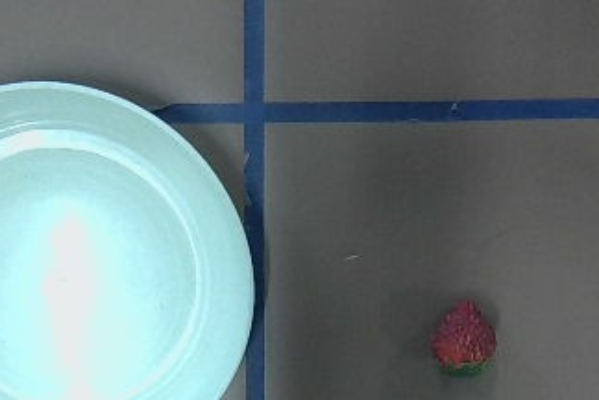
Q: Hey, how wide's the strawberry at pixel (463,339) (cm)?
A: 3.2 centimetres
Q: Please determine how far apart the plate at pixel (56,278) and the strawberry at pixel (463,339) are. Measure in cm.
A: Estimated: 20.9 centimetres.
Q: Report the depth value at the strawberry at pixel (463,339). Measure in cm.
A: About 43.4 centimetres.
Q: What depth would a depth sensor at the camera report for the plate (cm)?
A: Its depth is about 44.5 centimetres.
